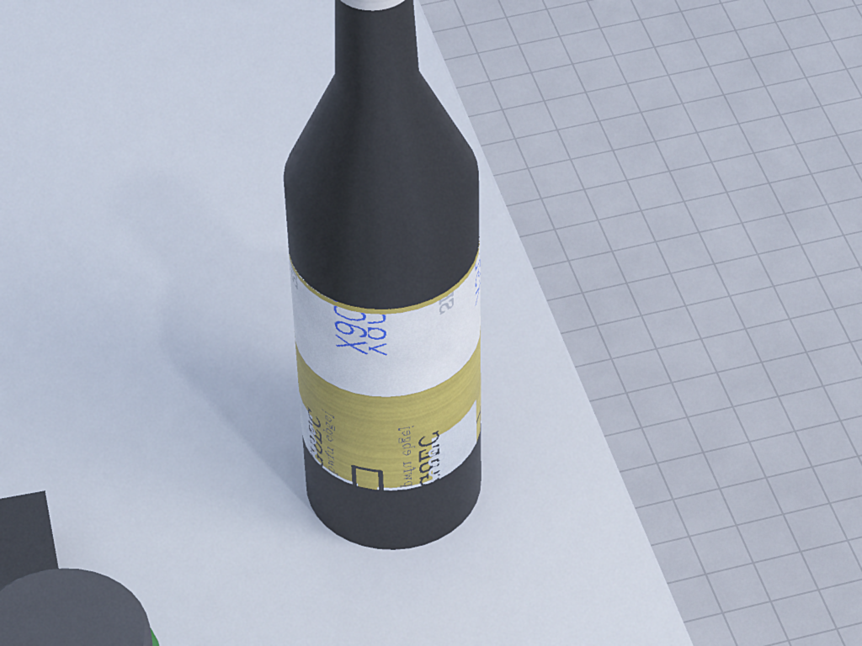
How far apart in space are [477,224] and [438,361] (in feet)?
0.198

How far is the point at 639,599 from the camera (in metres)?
1.268

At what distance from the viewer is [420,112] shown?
1.137m

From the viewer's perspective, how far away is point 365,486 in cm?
125.9

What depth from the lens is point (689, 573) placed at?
2163 mm

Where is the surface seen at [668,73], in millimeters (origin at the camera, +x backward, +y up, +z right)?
(-2517, 207, 197)

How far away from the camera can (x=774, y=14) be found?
256.4 cm

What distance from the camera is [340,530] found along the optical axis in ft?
4.230

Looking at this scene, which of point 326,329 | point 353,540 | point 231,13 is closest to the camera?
point 326,329

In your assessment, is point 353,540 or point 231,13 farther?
point 231,13

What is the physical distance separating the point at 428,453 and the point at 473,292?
80 millimetres

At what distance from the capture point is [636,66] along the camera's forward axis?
2524 mm

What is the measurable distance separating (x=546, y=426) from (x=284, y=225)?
17.3 centimetres

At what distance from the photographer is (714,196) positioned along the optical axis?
2.419m

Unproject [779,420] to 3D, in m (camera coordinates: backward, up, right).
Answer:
(-2.258, -0.073, 0.260)

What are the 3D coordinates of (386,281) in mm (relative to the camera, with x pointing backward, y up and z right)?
(-1166, 16, -17)

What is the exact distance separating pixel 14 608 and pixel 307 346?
0.633 feet

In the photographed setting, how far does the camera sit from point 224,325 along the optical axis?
137.7 cm

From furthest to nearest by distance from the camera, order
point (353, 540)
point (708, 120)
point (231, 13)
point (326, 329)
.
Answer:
point (708, 120)
point (231, 13)
point (353, 540)
point (326, 329)

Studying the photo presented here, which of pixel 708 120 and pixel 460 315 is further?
pixel 708 120

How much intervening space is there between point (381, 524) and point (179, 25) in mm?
351

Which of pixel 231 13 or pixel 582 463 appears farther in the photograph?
pixel 231 13

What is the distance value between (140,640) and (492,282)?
372 millimetres
